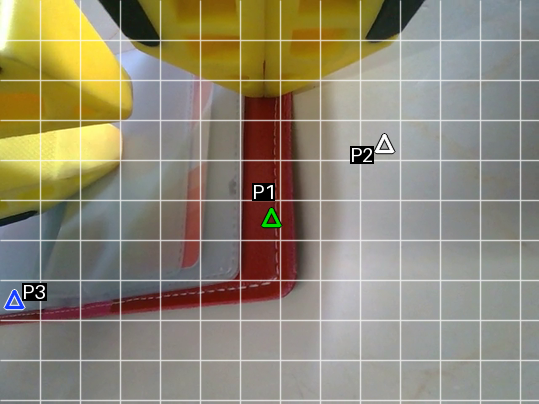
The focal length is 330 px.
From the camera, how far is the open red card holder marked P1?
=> about 7.4 centimeters
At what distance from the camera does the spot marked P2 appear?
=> about 7.0 centimeters
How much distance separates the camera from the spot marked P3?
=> about 12.4 centimeters
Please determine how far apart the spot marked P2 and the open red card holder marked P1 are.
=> about 2.9 centimeters
